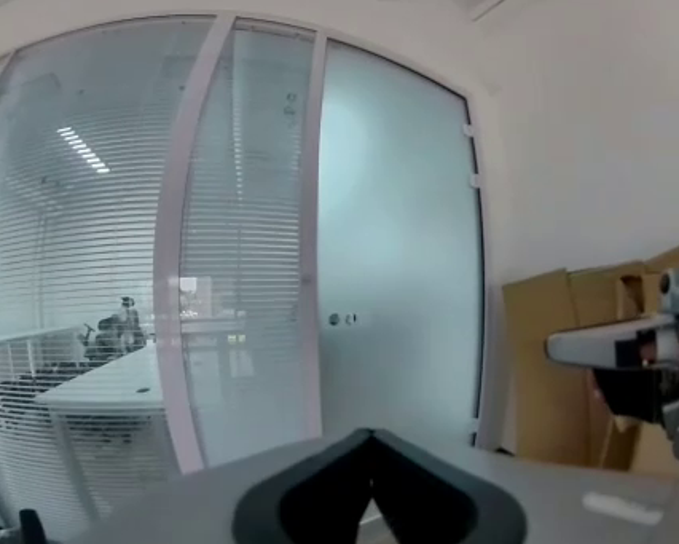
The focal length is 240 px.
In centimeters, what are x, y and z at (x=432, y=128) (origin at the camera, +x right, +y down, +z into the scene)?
(43.5, -71.1, 105.9)

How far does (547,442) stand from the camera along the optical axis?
0.567 m

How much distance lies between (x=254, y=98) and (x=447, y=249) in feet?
3.130

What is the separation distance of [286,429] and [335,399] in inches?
7.83

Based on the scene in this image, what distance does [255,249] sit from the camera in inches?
28.48

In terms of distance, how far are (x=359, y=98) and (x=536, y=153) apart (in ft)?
3.048

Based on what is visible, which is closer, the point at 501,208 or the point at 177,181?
the point at 177,181

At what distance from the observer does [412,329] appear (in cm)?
89.7

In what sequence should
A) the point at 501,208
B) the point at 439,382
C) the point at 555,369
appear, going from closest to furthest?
the point at 555,369
the point at 439,382
the point at 501,208

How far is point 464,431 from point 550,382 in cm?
53.2

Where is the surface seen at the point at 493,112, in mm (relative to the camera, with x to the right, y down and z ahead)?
(922, -1036, 1228)

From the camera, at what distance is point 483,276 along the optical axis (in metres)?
1.053

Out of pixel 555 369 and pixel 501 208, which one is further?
pixel 501 208

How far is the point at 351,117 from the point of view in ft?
2.990

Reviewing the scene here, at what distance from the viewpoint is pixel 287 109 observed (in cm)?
79.3

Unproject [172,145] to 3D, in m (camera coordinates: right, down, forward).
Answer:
(-0.512, -0.404, 0.647)

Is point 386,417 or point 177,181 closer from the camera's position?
point 177,181

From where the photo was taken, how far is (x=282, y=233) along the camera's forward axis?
2.477 feet

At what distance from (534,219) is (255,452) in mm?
1569

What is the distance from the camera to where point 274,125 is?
0.773 meters

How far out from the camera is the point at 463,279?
1.015 metres

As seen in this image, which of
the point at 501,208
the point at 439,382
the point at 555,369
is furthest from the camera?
the point at 501,208

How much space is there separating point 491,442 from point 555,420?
56.7 cm
